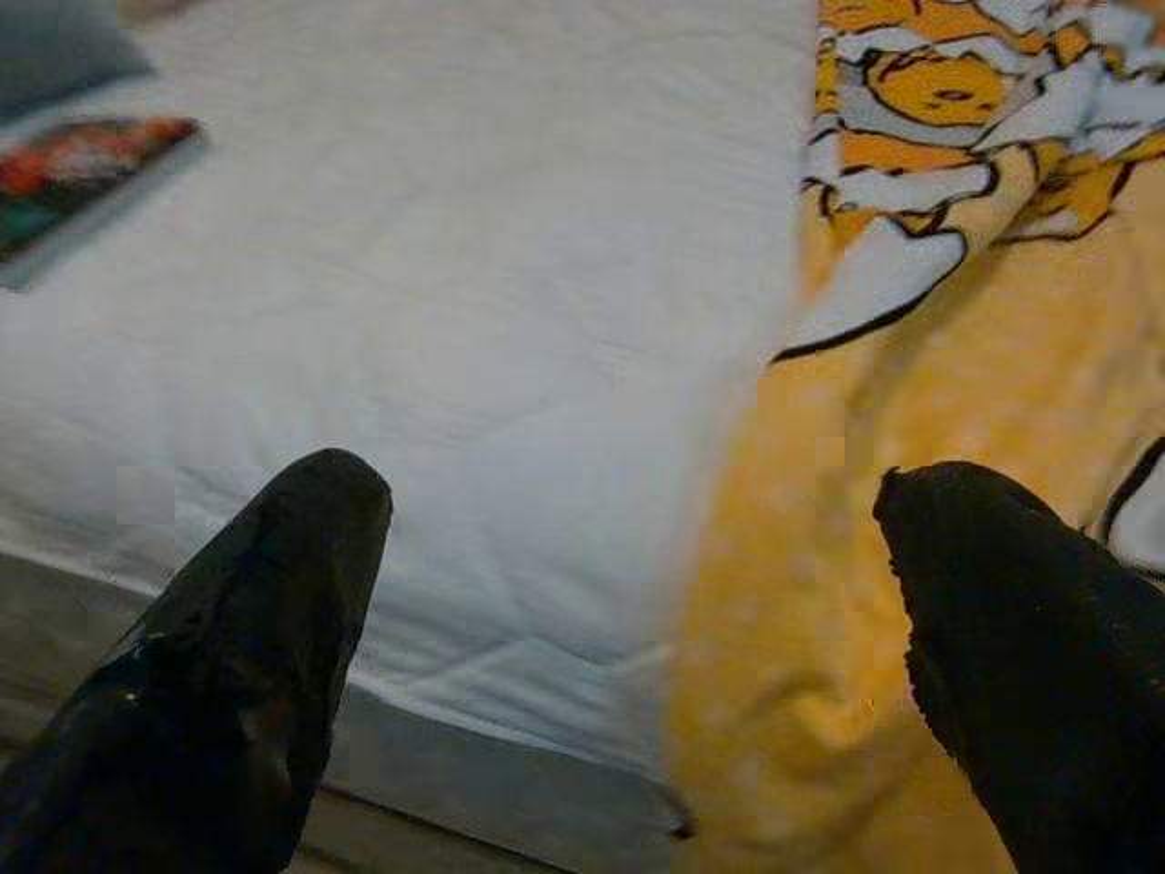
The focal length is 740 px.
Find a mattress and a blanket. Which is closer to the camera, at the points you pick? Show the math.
Mattress: at (476, 274), depth: about 42.2 cm
Blanket: at (965, 365), depth: about 31.6 cm
Compare the depths: 31.6 < 42.2
Closer to the camera: blanket
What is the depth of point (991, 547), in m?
0.079
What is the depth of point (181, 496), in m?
0.370
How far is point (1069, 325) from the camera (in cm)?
32.4
